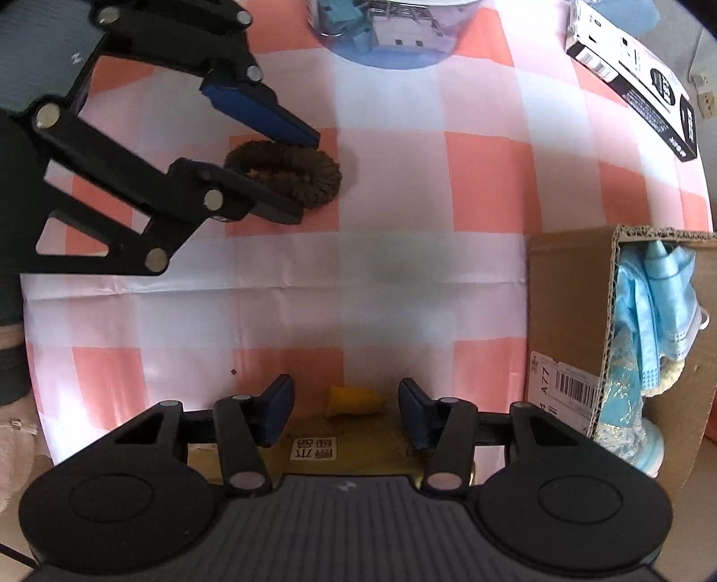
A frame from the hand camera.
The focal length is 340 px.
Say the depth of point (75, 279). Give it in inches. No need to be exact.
6
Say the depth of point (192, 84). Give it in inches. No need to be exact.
6
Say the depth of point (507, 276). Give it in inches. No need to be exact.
6
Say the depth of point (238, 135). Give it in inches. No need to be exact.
6
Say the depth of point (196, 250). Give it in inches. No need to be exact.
6
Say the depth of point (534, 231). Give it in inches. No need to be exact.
6
